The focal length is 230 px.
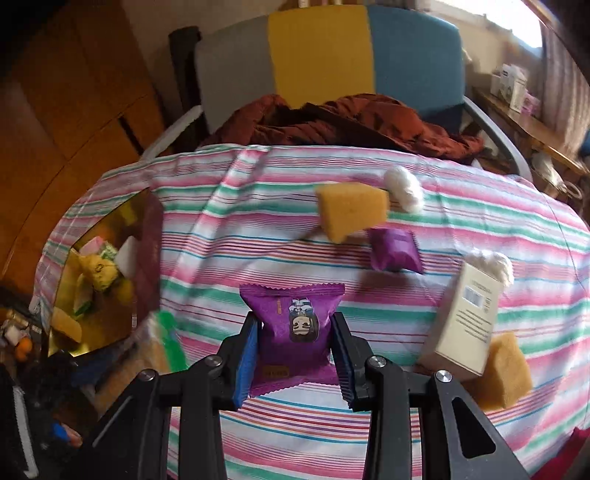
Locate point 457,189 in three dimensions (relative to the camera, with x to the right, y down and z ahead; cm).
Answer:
(26.3, -11.1, 28.4)

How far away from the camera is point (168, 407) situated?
6.3 centimetres

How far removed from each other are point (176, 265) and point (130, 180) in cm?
44.7

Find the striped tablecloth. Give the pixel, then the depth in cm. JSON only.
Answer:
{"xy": [258, 229], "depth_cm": 29.4}

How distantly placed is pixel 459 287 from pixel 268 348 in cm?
17.1

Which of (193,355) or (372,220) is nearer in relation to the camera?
(193,355)

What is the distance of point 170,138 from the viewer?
709 millimetres

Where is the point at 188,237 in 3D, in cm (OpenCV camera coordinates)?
(-15.5, -3.2, 30.9)

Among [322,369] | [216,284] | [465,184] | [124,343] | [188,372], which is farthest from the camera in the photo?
[465,184]

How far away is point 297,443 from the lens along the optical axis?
155mm

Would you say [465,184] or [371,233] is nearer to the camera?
[371,233]

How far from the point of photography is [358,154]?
35.7cm

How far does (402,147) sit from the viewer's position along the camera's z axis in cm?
37.4

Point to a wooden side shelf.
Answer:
(527, 126)

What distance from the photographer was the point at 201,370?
0.233 ft

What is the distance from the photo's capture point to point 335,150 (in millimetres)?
373

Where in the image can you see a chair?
(328, 52)

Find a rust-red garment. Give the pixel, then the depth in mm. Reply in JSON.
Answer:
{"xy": [343, 122], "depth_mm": 422}

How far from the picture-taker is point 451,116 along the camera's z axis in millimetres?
595

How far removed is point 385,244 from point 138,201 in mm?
417

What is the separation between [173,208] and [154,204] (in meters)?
0.038
